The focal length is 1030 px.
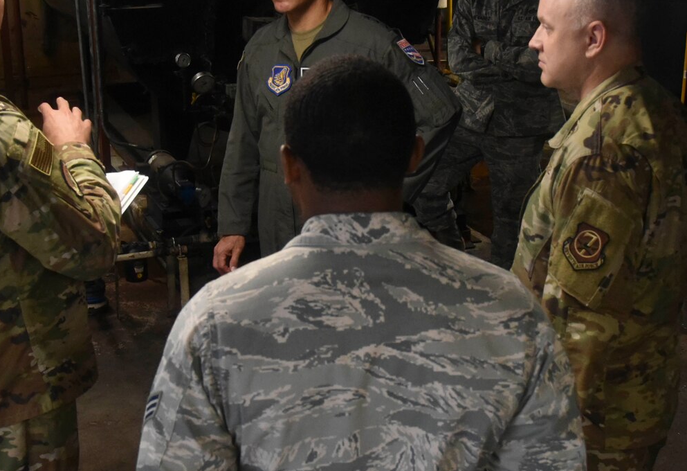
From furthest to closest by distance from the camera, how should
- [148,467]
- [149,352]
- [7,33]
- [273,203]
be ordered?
[7,33] → [149,352] → [273,203] → [148,467]

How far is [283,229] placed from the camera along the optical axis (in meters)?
3.35

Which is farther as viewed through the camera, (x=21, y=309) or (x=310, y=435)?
(x=21, y=309)

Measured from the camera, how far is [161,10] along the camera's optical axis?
4.60m

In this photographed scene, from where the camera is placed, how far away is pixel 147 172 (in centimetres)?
463

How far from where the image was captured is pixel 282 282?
1326 millimetres

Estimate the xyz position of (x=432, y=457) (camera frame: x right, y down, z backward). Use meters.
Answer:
(0.12, 0.29, -1.37)

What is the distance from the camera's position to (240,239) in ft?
10.5

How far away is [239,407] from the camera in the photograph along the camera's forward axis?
4.33 ft

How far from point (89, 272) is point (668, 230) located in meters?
1.18

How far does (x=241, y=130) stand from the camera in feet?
11.1

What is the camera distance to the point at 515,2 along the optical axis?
4.88 m

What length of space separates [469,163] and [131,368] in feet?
6.67

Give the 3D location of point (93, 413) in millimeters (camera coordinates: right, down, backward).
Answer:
(-979, 698, -3977)

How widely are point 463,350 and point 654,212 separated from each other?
0.88 m

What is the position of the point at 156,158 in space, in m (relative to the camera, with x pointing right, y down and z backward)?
(-0.85, -0.35, -4.63)

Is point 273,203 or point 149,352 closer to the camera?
point 273,203

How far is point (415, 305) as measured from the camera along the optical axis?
1337 millimetres

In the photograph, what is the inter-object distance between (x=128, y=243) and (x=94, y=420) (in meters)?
1.03

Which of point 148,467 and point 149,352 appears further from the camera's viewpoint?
point 149,352

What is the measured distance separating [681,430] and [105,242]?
8.55 ft

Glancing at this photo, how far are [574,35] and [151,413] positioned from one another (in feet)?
4.21

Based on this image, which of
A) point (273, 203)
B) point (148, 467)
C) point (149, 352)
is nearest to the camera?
point (148, 467)
